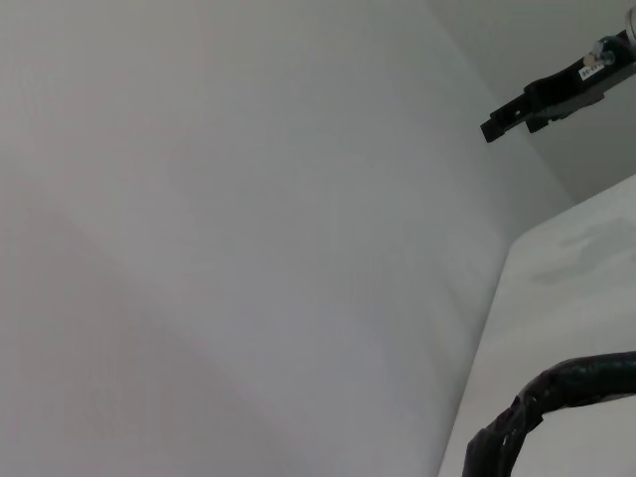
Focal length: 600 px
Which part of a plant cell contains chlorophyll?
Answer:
The chloroplast
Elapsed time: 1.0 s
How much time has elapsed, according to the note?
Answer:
The elapsed time is 1.0 s.
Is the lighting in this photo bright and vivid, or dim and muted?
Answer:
The lighting is dim and muted, with mostly greyish tones.
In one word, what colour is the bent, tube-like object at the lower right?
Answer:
Black
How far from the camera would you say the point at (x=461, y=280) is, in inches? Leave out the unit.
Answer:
27.9
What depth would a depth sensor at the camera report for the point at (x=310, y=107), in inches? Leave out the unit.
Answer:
24.4
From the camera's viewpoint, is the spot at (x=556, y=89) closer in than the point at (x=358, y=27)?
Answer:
Yes.
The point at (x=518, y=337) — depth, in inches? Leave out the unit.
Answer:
25.1
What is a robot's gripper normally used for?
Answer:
Grasping and holding objects
